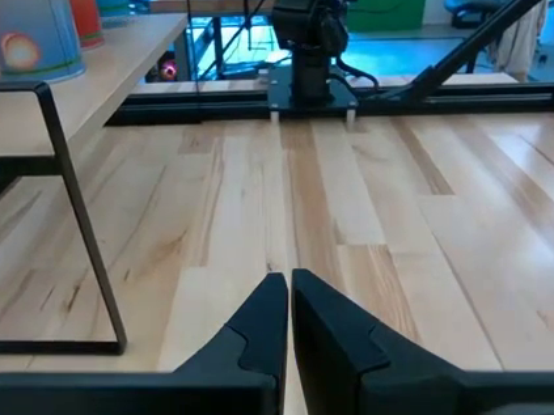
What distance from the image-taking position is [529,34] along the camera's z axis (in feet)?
9.268

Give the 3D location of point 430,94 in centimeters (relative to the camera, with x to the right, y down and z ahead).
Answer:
(22.3, -16.5, 64.2)

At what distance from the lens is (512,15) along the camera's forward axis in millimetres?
566

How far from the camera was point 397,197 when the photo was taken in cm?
44.6

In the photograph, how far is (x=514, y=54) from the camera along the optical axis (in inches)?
114.09

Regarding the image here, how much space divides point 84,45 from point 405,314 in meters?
0.353

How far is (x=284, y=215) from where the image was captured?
41.7 centimetres

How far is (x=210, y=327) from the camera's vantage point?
299 millimetres

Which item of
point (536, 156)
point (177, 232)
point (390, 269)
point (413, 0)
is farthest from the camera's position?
point (413, 0)

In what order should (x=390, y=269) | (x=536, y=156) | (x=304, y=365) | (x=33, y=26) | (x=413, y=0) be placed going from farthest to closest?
1. (x=413, y=0)
2. (x=536, y=156)
3. (x=390, y=269)
4. (x=33, y=26)
5. (x=304, y=365)

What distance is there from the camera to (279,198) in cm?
44.2

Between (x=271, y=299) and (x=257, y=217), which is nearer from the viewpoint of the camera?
(x=271, y=299)

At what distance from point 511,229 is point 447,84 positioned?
35.6cm

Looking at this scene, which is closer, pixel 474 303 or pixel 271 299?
pixel 271 299

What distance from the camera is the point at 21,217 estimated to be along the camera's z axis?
1.344 feet

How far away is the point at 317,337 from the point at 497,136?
0.575 metres

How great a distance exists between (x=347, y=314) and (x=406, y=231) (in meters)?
0.333

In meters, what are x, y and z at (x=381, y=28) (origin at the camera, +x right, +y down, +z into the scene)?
(1.001, -1.730, 4.194)

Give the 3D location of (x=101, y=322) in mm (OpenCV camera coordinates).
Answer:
(-129, 84, 300)

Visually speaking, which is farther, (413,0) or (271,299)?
(413,0)

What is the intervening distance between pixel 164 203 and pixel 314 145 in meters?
0.212

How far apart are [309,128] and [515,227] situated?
11.19 inches

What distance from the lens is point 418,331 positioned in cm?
29.9
